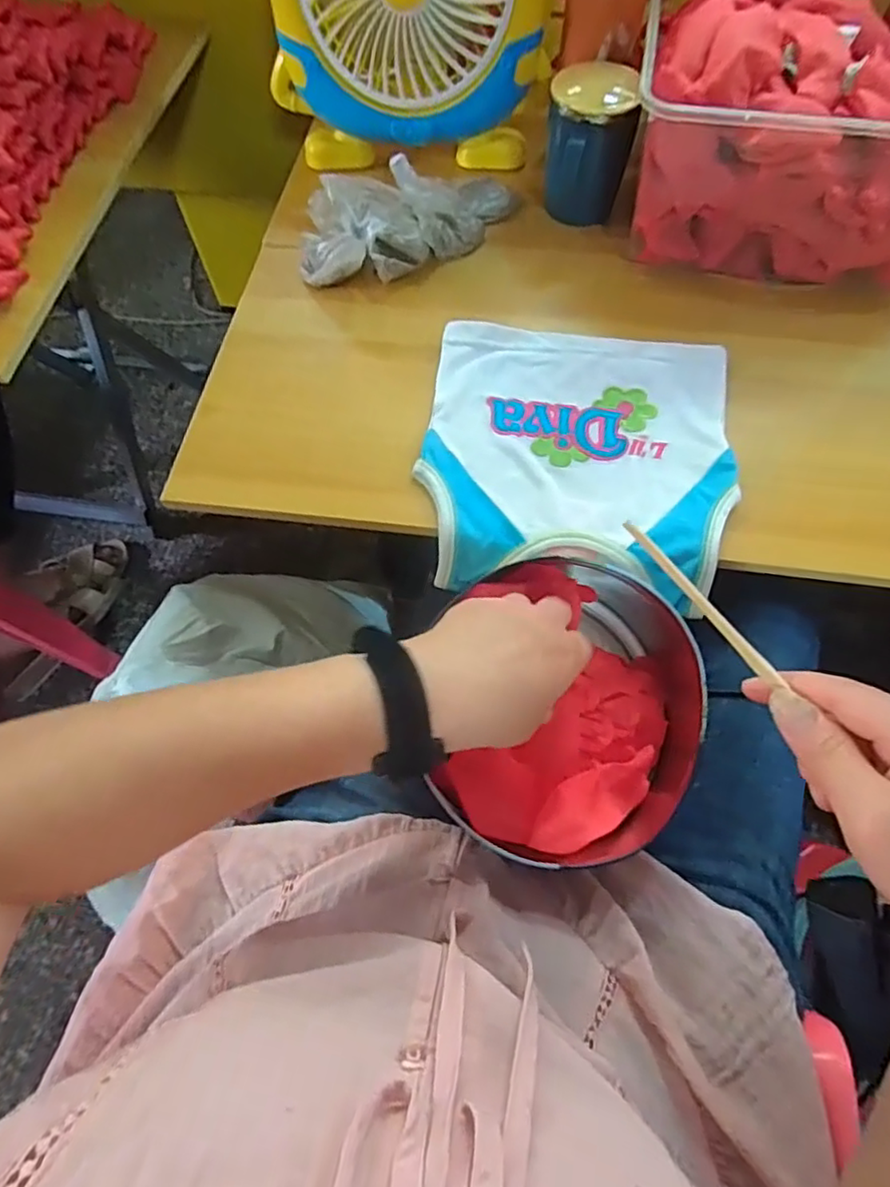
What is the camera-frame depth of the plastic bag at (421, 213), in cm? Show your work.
Opposite edges: (300, 261), (517, 198)
Physical size across the line of sight ≈ 21.0 cm
Size in the image = √((517 − 300)² + (261 − 198)²) = 226 px
Focal length ≈ 610 px
Depth = focal length × physical size / size in the image = 610 × 21.0 / 226 = 56.7 cm
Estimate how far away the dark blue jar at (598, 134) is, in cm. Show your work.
Opposite edges: (599, 60), (587, 227)
Physical size across the line of sight ≈ 15.4 cm
Size in the image = √((599 − 587)² + (227 − 60)²) = 167 px
Depth = focal length × physical size / size in the image = 610 × 15.4 / 167 = 56.3 cm
